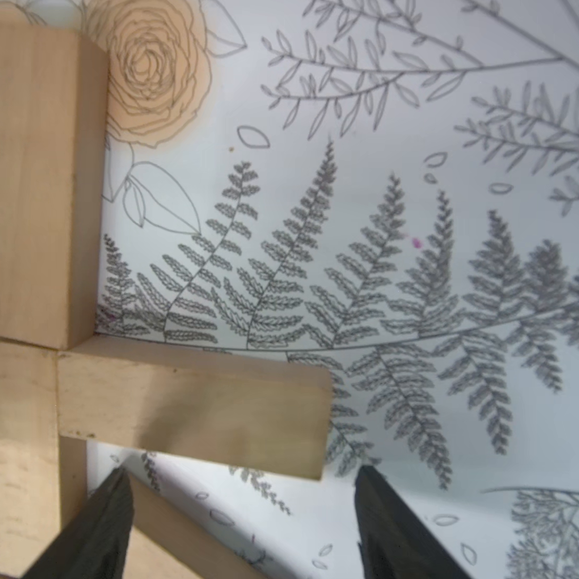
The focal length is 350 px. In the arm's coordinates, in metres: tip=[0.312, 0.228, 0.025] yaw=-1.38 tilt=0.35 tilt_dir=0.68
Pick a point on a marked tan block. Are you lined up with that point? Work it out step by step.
Marked tan block: at (49, 67)
Spot straight below the gripper: (241, 482)
Offset right in the picture ≈ -0.048 m
Offset up in the picture ≈ 0.100 m
Picture right, in the arm's axes = (cos(yaw), sin(yaw)) = (cos(-1.38), sin(-1.38)) = (0.190, -0.982)
Picture up, in the arm's axes = (-sin(yaw), cos(yaw)) = (0.982, 0.190)
Move = offset right × picture right + offset up × picture up = -0.048 × (0.190, -0.982) + 0.100 × (0.982, 0.190) = (0.089, 0.066) m
Target = tip + move = (0.312, 0.228) + (0.089, 0.066) = (0.401, 0.294) m
Distance to move = √(0.089² + 0.066²) = 0.111 m
Lined up (within 0.02 m)? 0.111 ≥ 0.02, so no
